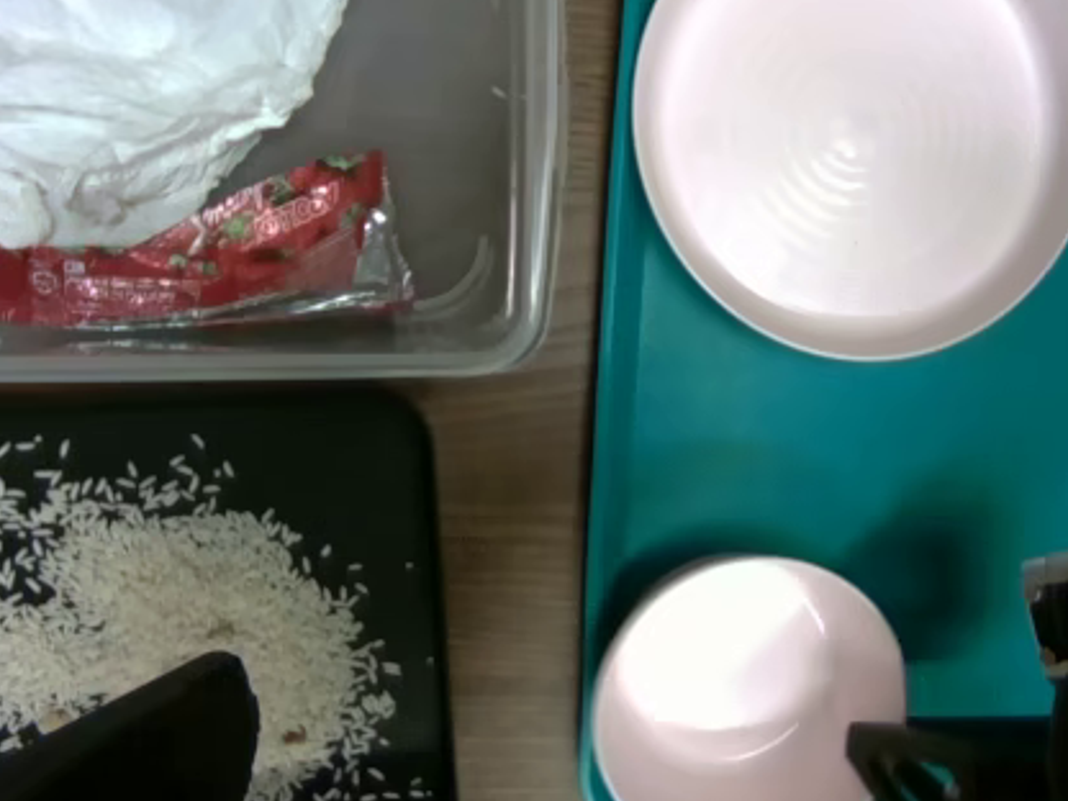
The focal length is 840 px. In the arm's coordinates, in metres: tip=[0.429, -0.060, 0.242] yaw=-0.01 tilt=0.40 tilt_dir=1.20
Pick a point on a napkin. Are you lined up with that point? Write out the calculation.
Napkin: at (93, 57)
Going straight down, the gripper lands at: (565, 438)
Offset right in the image ≈ -0.160 m
Offset up in the image ≈ 0.134 m
Image right, in the arm's axes = (cos(yaw), sin(yaw)) = (cos(-0.01), sin(-0.01)) = (1.000, -0.010)
Image up, in the arm's axes = (-sin(yaw), cos(yaw)) = (0.010, 1.000)
Move = offset right · image right + offset up · image up = -0.160 · (1.000, -0.010) + 0.134 · (0.010, 1.000) = (-0.159, 0.136) m
New position = tip + move = (0.429, -0.060) + (-0.159, 0.136) = (0.270, 0.076) m
Distance to move = √((-0.159)² + 0.136²) = 0.209 m
Lined up (within 0.02 m)? 0.209 ≥ 0.02, so no
